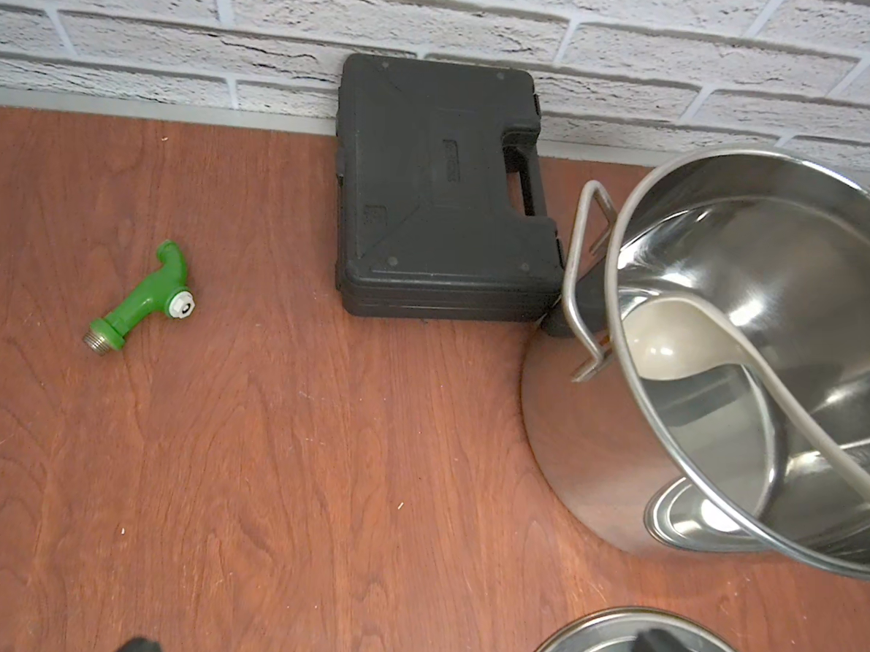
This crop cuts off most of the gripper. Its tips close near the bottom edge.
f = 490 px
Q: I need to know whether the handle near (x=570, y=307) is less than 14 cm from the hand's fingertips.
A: No
